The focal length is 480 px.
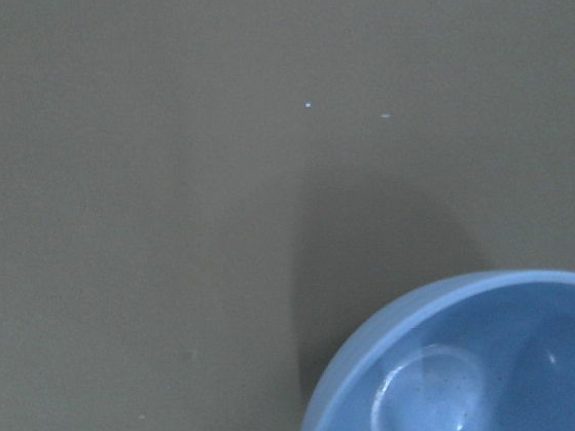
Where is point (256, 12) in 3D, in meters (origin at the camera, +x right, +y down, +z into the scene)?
(-0.011, -0.071, 0.165)

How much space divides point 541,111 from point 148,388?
0.598ft

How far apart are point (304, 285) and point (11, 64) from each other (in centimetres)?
12.3

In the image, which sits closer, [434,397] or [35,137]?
[35,137]

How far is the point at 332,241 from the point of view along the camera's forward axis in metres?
0.177

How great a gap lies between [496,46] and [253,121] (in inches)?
3.88

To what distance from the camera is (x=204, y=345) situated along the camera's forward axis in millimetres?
172

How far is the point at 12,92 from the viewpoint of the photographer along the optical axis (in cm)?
15.5

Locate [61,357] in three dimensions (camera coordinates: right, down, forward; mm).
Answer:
(-77, 48, 165)

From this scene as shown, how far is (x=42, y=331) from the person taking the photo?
0.534 feet

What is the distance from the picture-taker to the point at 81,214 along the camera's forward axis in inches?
6.36

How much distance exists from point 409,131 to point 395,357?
8.4cm

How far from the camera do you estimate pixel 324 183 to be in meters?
0.175

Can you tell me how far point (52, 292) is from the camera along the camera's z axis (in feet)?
0.532

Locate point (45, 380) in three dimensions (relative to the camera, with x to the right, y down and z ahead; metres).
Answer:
(-0.082, 0.056, 0.164)

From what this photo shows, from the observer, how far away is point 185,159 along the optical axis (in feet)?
0.544

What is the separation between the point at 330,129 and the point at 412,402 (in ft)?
0.349

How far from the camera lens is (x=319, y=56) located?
0.170 metres

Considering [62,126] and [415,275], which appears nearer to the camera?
[62,126]

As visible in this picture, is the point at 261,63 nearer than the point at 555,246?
Yes
